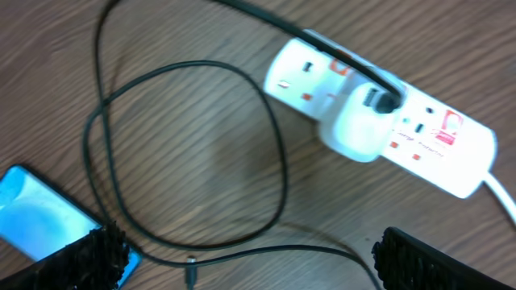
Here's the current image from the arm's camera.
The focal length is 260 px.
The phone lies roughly 266 mm from the fingertips.
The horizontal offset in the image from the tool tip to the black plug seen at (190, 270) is 66 mm left.
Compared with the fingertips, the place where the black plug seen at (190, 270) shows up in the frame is lower.
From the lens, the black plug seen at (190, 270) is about 261 mm away.
